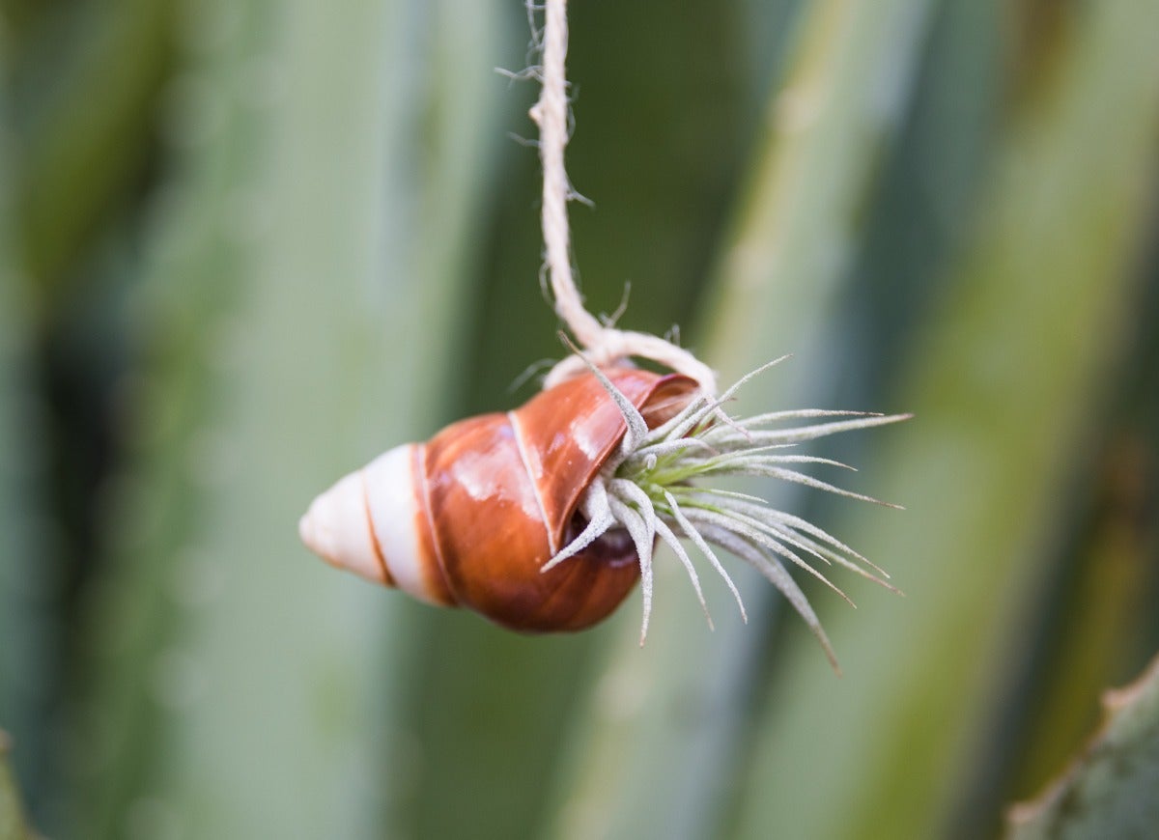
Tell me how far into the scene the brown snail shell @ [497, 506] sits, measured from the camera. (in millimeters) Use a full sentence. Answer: The brown snail shell @ [497, 506] sits 230 millimeters from the camera.
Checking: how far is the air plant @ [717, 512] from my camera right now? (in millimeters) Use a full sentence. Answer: The camera sees the air plant @ [717, 512] at a depth of 229 millimeters.
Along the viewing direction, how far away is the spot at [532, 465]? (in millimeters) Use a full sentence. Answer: The spot at [532, 465] has a depth from the camera of 229 millimeters.
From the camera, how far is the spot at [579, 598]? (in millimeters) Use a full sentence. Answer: The spot at [579, 598] is at a depth of 232 millimeters.
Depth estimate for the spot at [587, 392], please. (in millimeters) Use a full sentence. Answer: The spot at [587, 392] is at a depth of 231 millimeters.
